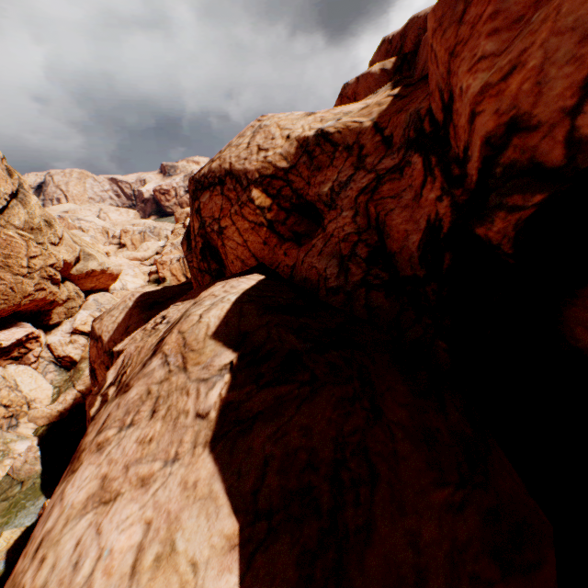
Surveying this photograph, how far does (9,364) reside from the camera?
104ft

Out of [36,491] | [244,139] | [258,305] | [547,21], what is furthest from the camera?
[36,491]

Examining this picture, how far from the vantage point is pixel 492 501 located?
3.79m

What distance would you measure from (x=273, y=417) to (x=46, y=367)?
42.4 metres

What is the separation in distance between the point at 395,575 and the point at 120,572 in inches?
152

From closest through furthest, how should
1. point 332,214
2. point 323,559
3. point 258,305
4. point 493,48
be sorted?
1. point 323,559
2. point 493,48
3. point 258,305
4. point 332,214

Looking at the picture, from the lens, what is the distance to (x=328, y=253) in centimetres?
964

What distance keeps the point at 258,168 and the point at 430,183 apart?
22.4ft

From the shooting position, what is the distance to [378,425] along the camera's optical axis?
4742 mm

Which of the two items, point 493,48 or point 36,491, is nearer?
point 493,48

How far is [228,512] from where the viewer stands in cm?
444

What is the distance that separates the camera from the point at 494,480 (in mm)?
4027

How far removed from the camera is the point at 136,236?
253 ft

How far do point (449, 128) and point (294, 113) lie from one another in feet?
29.6

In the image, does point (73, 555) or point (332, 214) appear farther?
point (332, 214)

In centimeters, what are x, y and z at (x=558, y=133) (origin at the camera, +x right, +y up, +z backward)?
(394, 239, -439)

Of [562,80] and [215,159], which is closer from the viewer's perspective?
[562,80]

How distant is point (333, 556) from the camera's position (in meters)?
3.72

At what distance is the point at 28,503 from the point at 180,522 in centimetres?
2867

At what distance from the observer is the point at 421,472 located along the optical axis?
4.13m

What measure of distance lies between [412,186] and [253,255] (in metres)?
6.92

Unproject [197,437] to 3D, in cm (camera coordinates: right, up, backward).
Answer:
(-183, -275, -561)

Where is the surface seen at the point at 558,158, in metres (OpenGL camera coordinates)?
(3.99, 2.05, -4.44)
